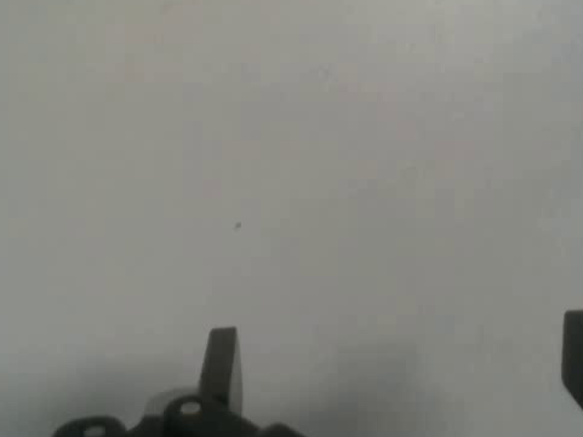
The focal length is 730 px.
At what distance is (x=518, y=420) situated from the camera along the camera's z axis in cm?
30.3

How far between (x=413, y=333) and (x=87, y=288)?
13.1 centimetres

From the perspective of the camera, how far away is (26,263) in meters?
0.28

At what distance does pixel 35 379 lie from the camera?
0.944 ft

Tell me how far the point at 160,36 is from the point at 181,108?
28 millimetres

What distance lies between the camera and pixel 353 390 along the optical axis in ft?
0.97

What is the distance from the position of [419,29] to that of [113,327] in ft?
0.55

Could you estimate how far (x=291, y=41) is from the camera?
285 mm

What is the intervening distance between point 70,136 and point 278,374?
0.12 metres

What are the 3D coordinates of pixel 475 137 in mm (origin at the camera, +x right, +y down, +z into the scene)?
(72, -32, 293)

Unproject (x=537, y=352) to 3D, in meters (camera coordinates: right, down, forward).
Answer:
(0.099, 0.054, 0.301)

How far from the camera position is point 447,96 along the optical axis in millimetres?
291

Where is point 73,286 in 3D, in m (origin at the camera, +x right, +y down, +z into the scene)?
(-0.086, 0.027, 0.286)

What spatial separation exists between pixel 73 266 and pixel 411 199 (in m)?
0.14

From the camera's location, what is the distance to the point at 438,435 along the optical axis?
11.85 inches

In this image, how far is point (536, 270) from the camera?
0.980ft

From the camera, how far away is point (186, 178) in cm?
28.6

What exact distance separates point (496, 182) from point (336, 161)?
6.4cm
